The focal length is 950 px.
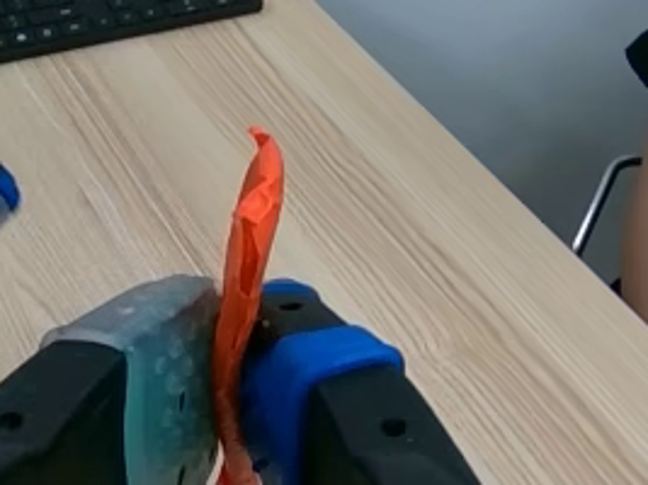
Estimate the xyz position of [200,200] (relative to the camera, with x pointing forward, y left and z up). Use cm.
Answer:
(62.0, 8.0, 2.7)

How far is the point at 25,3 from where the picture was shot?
0.730 m

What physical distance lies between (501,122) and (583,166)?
10.1 centimetres

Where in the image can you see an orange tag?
(248, 238)

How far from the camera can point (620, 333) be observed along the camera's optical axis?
574 mm

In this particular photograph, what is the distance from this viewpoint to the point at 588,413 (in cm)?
52.8

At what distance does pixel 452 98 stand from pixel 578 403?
499mm

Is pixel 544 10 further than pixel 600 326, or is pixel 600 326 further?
pixel 544 10

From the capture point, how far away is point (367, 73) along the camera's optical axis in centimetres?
74.1

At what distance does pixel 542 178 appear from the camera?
102.0cm

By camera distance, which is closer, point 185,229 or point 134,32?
point 185,229

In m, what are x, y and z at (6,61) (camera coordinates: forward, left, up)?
(0.699, 0.232, 0.132)

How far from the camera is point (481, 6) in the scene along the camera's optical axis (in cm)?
90.2

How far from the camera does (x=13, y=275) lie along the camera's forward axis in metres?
0.557

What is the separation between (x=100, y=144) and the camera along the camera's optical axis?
647mm

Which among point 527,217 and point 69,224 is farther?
point 527,217

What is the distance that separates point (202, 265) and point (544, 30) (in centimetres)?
48.2
